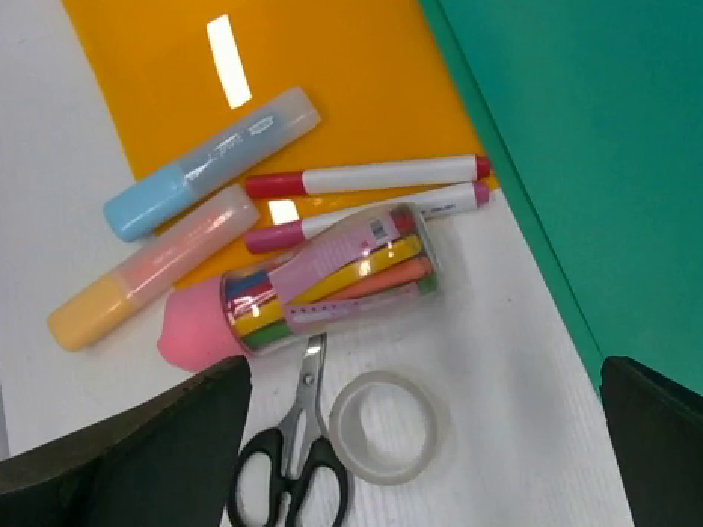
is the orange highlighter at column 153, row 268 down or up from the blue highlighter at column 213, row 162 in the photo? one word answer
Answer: Down
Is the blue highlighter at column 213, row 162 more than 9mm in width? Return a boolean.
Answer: True
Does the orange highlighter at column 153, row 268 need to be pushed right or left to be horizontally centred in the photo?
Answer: Right
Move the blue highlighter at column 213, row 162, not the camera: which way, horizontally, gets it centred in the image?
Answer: Right
